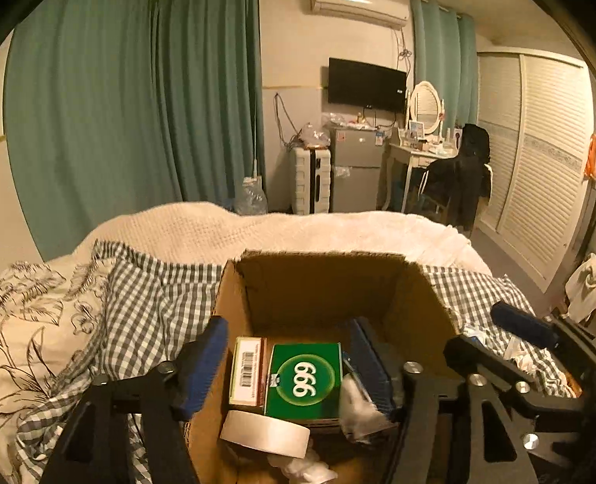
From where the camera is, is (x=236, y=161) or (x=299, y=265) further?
(x=236, y=161)

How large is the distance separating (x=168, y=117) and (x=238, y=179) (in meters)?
0.934

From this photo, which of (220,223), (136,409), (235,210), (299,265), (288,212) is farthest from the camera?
(288,212)

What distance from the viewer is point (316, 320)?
351mm

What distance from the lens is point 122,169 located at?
1240mm

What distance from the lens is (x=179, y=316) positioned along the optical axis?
1.180 feet

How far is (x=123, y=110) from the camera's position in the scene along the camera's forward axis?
3.788ft

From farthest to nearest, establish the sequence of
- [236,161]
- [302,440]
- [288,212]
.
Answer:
1. [288,212]
2. [236,161]
3. [302,440]

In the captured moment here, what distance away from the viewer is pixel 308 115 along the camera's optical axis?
1.907m

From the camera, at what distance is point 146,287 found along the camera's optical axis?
398 mm

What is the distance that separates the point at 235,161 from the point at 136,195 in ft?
3.139

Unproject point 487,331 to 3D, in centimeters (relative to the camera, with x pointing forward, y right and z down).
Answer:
(33.5, 37.1, 16.2)

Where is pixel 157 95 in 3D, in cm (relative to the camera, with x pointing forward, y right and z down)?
(158.9, -122.7, -134.9)

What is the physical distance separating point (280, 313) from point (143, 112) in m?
2.043

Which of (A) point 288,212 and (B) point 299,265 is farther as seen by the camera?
(A) point 288,212

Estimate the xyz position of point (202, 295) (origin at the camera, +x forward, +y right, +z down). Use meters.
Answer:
(0.406, -0.173, 0.097)

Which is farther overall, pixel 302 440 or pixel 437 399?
pixel 302 440

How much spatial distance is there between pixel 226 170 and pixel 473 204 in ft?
6.873

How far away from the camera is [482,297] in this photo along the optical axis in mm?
380

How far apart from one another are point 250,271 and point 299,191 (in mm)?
1600

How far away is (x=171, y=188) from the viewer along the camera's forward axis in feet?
6.717

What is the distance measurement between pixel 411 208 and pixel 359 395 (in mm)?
2010

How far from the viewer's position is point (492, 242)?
188.0 cm
